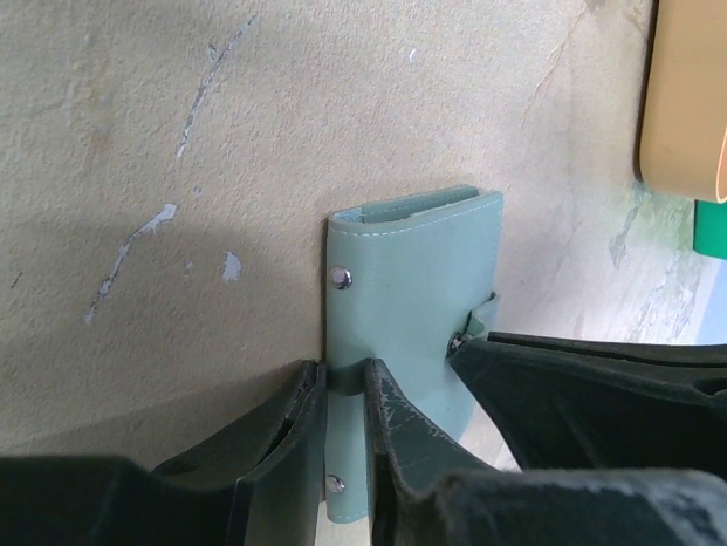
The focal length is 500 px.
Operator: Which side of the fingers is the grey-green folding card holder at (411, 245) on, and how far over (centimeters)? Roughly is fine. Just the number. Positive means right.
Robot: 2
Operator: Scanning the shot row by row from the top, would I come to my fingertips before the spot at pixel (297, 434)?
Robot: yes
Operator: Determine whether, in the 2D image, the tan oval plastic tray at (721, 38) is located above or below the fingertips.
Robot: above
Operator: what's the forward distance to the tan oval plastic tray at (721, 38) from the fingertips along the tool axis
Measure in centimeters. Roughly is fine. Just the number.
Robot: 16
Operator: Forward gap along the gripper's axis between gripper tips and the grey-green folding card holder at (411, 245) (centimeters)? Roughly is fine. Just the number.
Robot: 3
